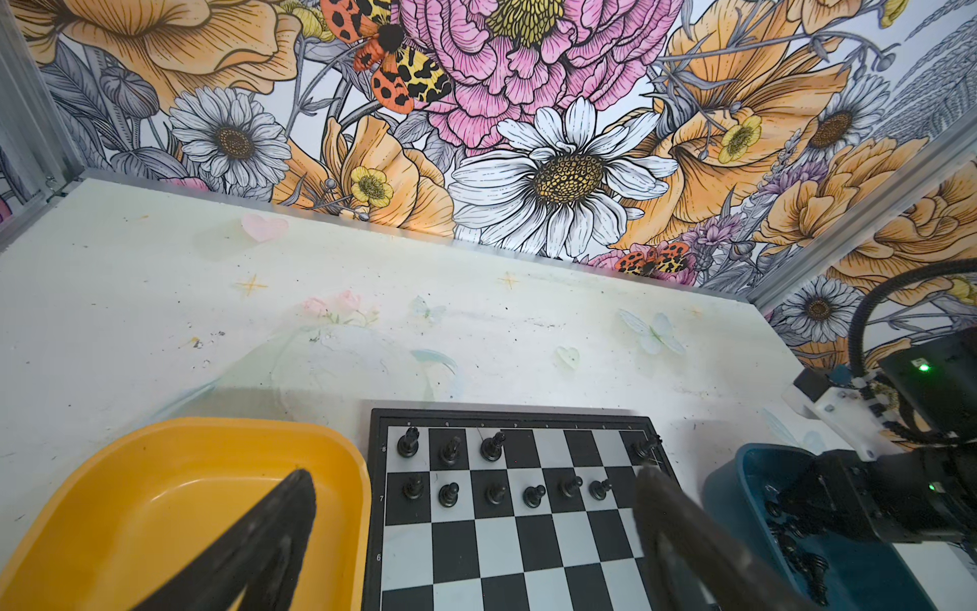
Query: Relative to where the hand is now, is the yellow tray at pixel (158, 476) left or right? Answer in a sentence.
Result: Relative to the end effector, the yellow tray at pixel (158, 476) falls on the left.
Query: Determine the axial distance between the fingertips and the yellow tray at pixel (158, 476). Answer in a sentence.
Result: Only counting the approach direction, the yellow tray at pixel (158, 476) is forward of the fingertip plane by 9.7 cm.
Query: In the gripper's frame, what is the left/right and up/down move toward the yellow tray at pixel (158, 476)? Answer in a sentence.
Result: The sideways and vertical offset from the gripper's axis to the yellow tray at pixel (158, 476) is 21.4 cm left and 12.0 cm down.
